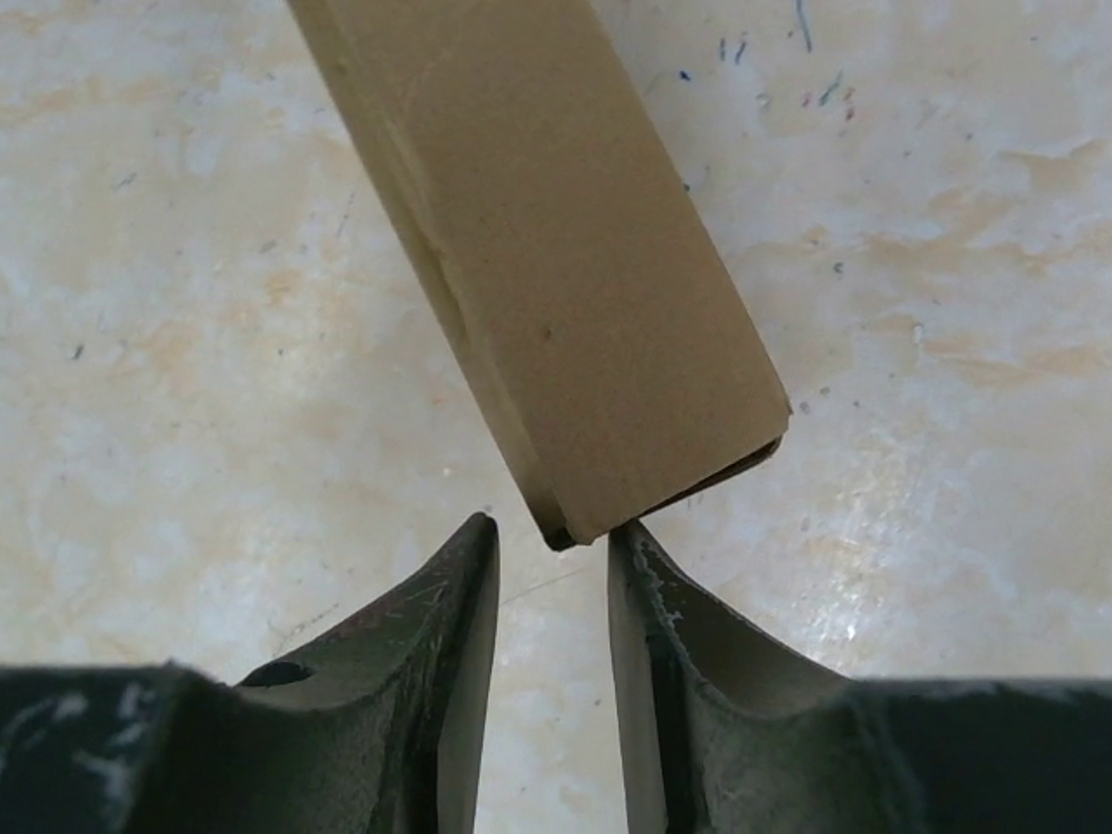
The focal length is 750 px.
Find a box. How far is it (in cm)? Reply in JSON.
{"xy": [595, 320], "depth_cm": 13.8}
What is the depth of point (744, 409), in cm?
13.9
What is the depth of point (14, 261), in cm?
27.5
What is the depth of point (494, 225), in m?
0.14
